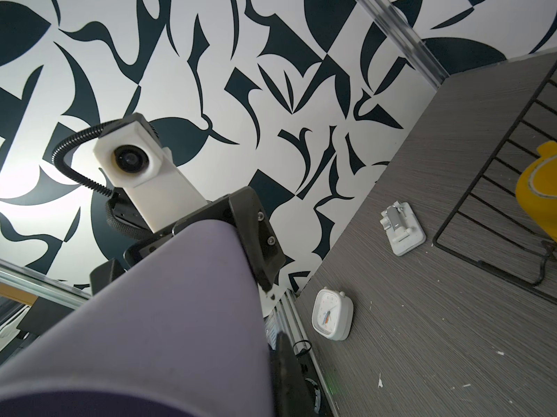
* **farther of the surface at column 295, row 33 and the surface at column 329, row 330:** the surface at column 295, row 33
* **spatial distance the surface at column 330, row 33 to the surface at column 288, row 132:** 248 mm
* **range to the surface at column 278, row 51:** 587 mm
